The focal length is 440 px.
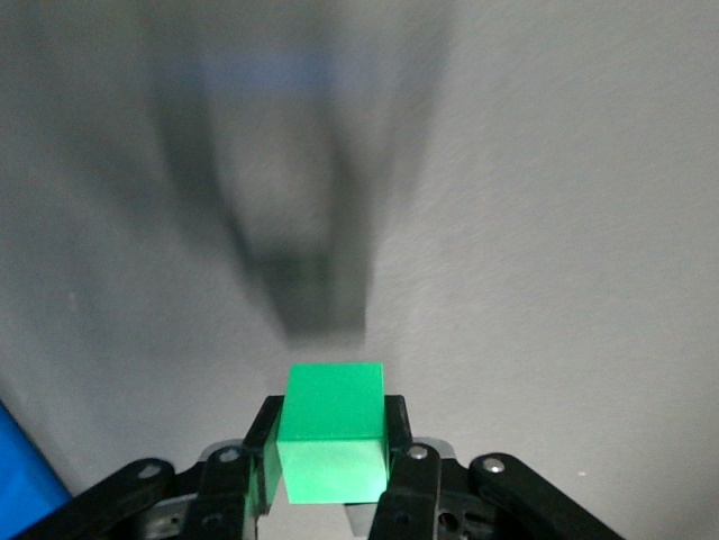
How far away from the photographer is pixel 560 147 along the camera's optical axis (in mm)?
149

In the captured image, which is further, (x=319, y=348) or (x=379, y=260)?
(x=319, y=348)

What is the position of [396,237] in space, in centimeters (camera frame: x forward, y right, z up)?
(16.6, 1.3, 1.4)

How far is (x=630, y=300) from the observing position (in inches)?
7.46

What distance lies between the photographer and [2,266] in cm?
16.6

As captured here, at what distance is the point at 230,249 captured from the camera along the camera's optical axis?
0.545 ft

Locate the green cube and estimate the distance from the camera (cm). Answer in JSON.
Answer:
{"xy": [331, 431], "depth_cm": 13.7}

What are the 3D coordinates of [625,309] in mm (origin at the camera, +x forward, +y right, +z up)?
(192, 117, -16)

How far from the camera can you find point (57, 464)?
9.29 inches

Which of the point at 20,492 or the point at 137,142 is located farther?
the point at 20,492

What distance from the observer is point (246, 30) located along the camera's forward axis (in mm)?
125

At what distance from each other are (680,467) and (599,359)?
0.127 m

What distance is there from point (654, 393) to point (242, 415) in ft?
0.705

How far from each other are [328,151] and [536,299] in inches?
4.28

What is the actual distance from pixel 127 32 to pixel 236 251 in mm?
77

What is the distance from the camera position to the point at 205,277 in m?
0.173

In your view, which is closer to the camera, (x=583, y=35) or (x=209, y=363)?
(x=583, y=35)

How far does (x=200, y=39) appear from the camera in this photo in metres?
0.126
